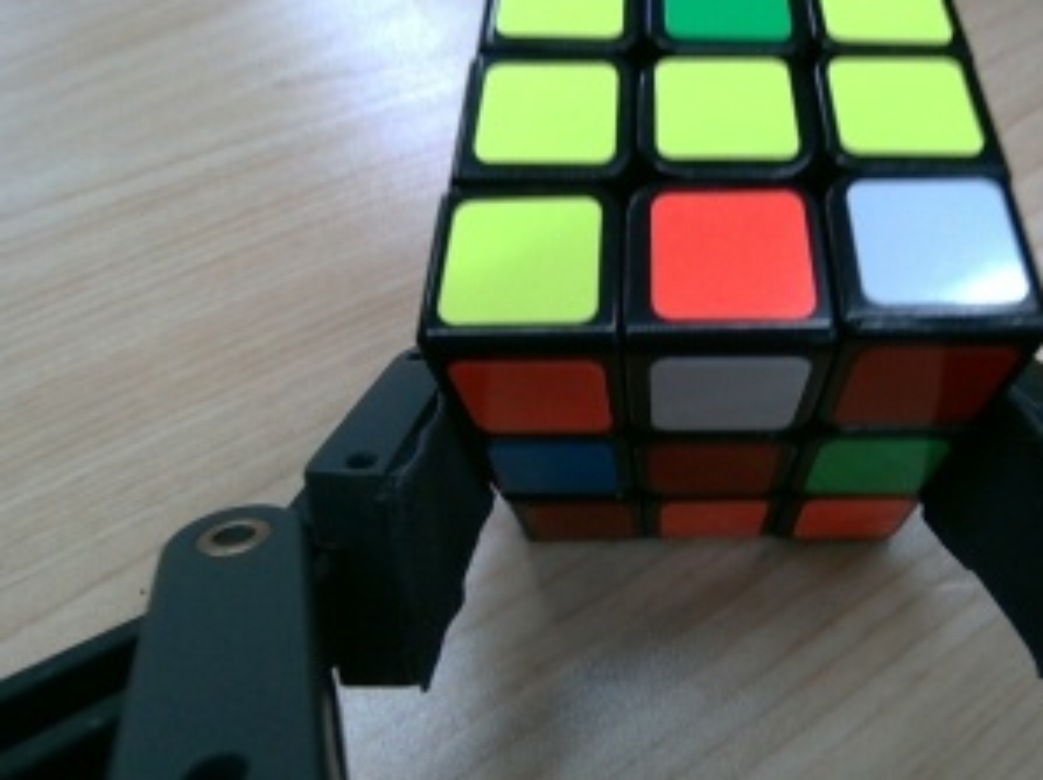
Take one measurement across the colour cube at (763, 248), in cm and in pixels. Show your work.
Physical size ≈ 5.0 cm
Endpoints: (435, 248), (1027, 248)
Size in the image = 1027 - 435 = 592 px
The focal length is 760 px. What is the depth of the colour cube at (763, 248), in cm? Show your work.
Depth = focal length · physical size / size in the image = 760 · 5.0 / 592 = 6.4 cm
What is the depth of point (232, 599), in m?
0.058
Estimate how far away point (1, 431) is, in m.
0.130
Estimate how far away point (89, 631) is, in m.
0.111
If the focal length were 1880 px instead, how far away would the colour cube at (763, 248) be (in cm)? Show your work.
Depth = focal length · physical size / size in the image = 1880 · 5.0 / 592 = 15.9 cm
